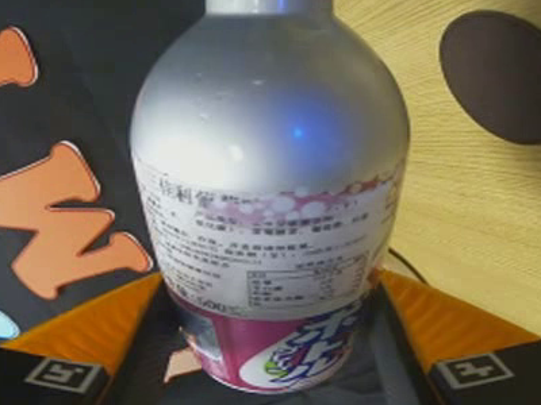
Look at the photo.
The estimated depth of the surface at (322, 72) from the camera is 3.2 inches.
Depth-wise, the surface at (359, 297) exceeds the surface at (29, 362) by 1.4 inches.
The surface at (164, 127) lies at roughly 3.4 inches from the camera.
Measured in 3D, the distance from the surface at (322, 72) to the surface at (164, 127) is 1.3 inches.
